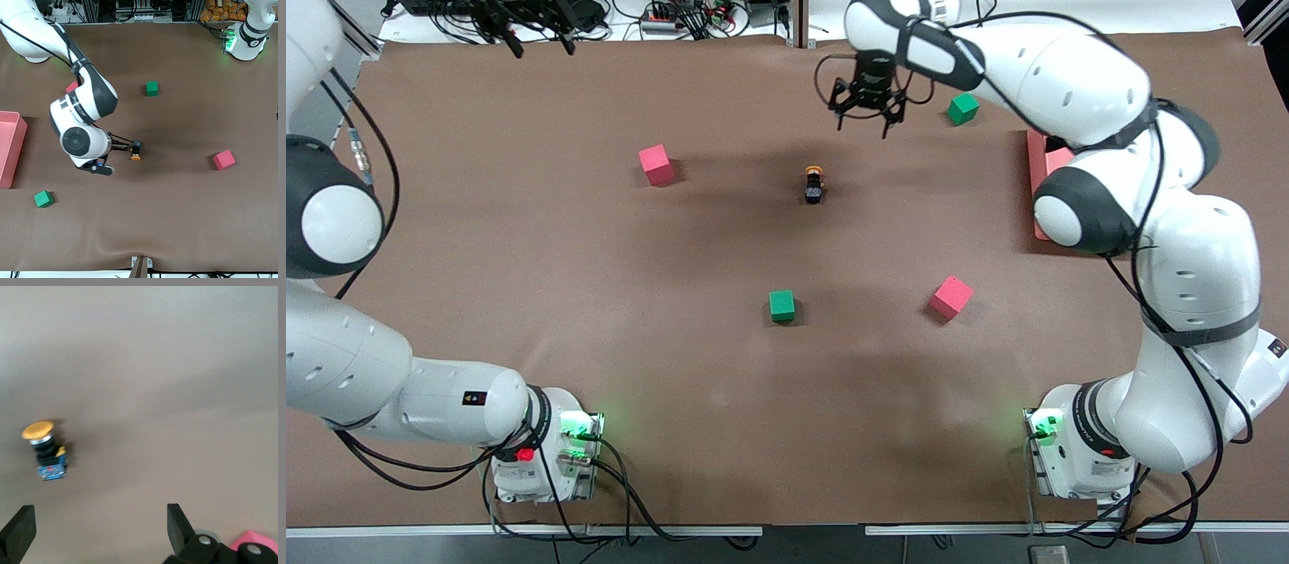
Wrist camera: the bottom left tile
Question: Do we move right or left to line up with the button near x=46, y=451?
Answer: Left

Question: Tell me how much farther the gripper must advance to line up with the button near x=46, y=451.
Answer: 13.7 centimetres

